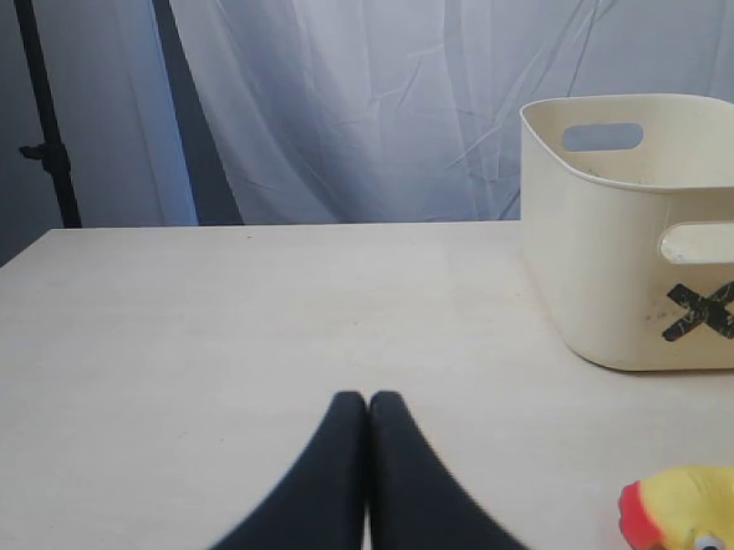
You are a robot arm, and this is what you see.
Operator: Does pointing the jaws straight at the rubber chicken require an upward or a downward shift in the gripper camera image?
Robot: Down, in the image.
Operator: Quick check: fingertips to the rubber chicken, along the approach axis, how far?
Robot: I'd say 13.1 centimetres.
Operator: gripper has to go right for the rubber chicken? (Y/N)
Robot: Y
